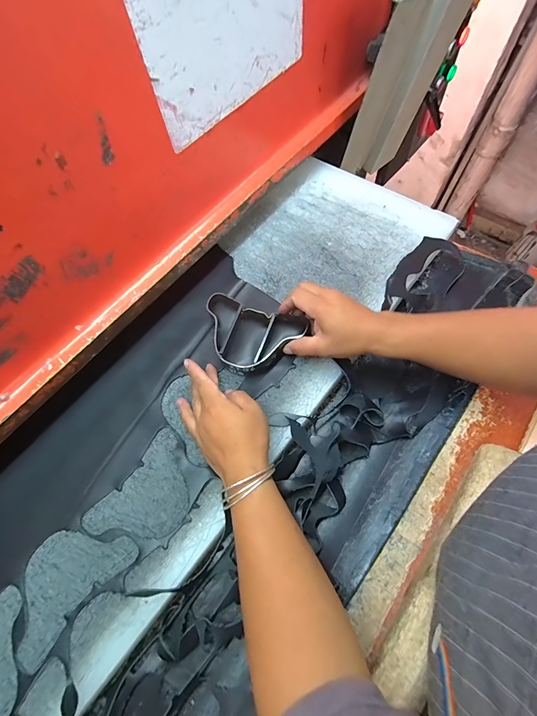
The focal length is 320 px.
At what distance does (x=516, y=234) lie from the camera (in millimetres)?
1704

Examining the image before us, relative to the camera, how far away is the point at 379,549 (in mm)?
344

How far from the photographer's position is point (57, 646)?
31.8 centimetres

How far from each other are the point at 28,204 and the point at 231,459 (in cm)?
29.7

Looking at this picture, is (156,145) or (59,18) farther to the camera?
(156,145)

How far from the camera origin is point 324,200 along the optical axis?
0.561 metres

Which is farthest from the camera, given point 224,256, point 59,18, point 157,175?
point 224,256

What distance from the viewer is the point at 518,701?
14.3cm

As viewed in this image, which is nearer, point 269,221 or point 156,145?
point 156,145

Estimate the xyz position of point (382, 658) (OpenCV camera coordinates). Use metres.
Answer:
(0.105, 0.278, 0.298)

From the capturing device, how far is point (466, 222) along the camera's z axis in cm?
182.9

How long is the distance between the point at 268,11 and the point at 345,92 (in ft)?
0.796

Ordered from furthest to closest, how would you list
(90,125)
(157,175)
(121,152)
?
(157,175)
(121,152)
(90,125)

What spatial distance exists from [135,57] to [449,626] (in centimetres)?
49.3

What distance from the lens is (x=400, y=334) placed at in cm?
36.4

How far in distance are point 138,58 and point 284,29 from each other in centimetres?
22.2

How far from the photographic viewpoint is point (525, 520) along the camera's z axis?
0.666 feet

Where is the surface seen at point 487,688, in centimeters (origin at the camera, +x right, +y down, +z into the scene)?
(10.8, 16.3, 15.9)

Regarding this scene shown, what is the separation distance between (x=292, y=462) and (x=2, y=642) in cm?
34.1

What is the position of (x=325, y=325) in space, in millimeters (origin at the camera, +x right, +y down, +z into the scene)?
(67, -38, 378)

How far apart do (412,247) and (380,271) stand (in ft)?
0.229

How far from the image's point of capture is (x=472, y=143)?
5.188 feet

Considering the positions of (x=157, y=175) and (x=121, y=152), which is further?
(x=157, y=175)
